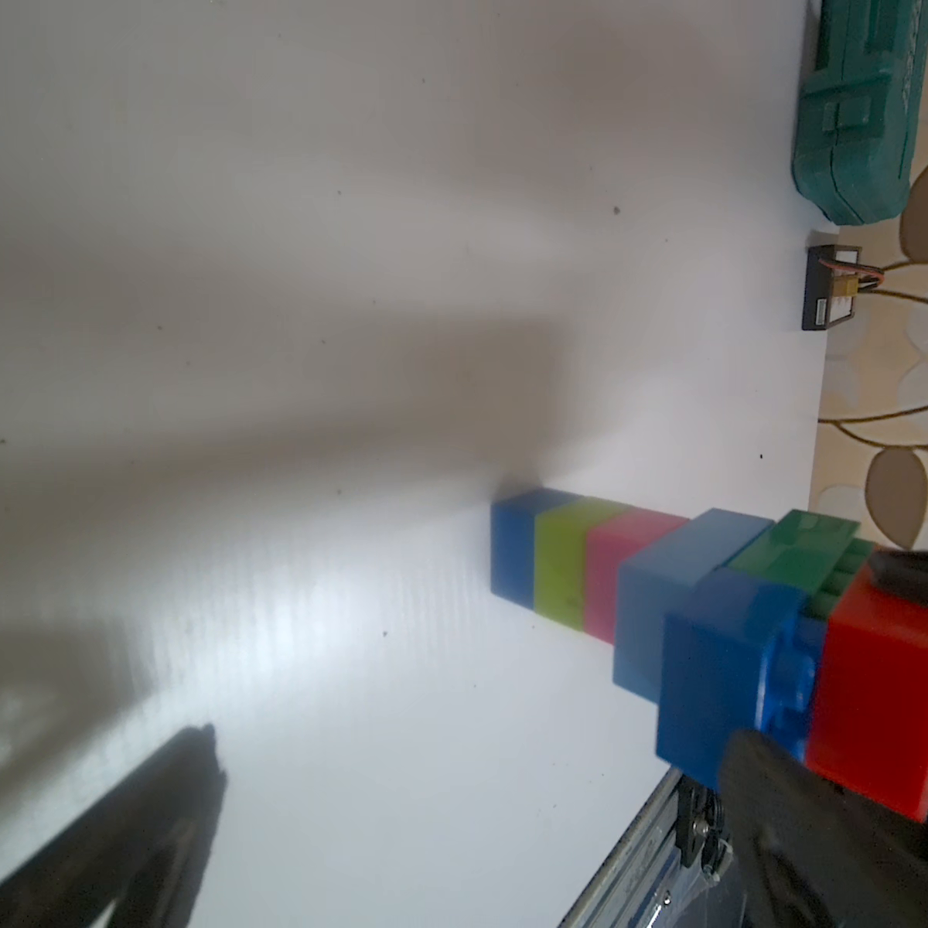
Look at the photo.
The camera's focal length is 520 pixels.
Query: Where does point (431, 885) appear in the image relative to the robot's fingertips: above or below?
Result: below
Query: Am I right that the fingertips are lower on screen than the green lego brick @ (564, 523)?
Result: yes
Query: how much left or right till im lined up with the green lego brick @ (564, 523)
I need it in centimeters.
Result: right: 2.9 cm
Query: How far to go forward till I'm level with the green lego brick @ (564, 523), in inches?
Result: approx. 2.8 in
